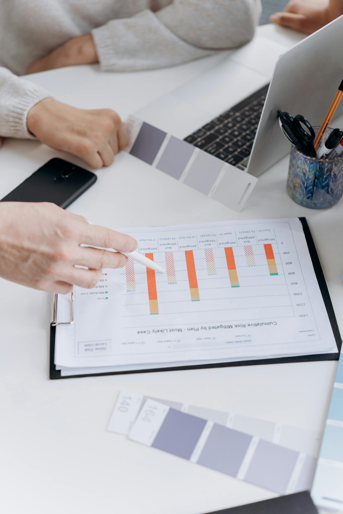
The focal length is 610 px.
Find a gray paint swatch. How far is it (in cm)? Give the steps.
Location: (271, 466)
Opposite edges: (260, 486), (283, 446)
Apparent size = √((283 - 260)² + (486 - 446)²) = 46 px
True size ≈ 4.6 cm
Distance = focal length · true size / apparent size = 610 · 4.6 / 46 = 61.0 cm
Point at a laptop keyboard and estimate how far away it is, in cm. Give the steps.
Location: (232, 131)
Opposite edges: (209, 153), (268, 86)
Apparent size = √((268 - 209)² + (153 - 86)²) = 89 px
True size ≈ 13.4 cm
Distance = focal length · true size / apparent size = 610 · 13.4 / 89 = 91.8 cm
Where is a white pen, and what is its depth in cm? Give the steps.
Location: (139, 258)
Opposite edges: (86, 220), (165, 272)
Apparent size = √((165 - 86)² + (272 - 220)²) = 95 px
True size ≈ 11.2 cm
Distance = focal length · true size / apparent size = 610 · 11.2 / 95 = 71.9 cm
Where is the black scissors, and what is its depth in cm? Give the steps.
Location: (298, 132)
Opposite edges: (280, 110), (316, 156)
Apparent size = √((316 - 280)² + (156 - 110)²) = 58 px
True size ≈ 7.2 cm
Distance = focal length · true size / apparent size = 610 · 7.2 / 58 = 75.7 cm
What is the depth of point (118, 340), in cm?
68.5
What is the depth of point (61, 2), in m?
1.020
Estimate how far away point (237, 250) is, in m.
0.762
